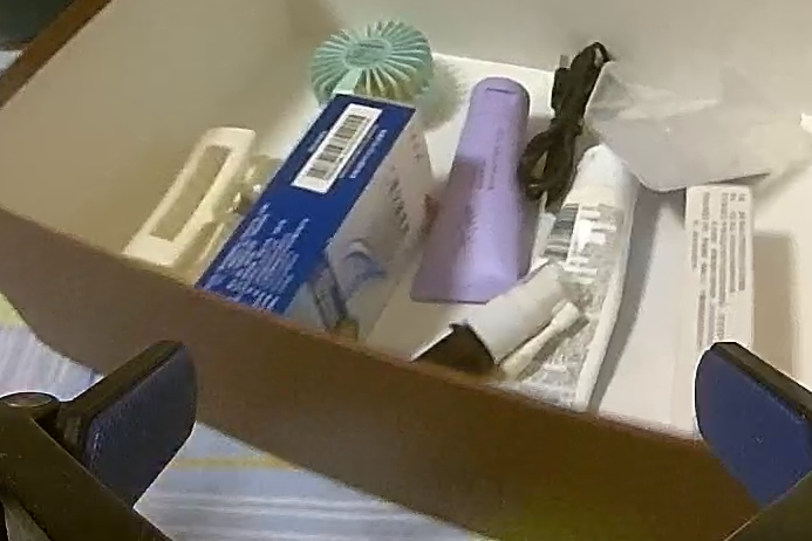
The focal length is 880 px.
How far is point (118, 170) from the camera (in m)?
0.39
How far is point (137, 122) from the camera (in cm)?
40.3
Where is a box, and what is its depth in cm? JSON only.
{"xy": [334, 224], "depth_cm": 31.4}
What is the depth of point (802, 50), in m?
0.37
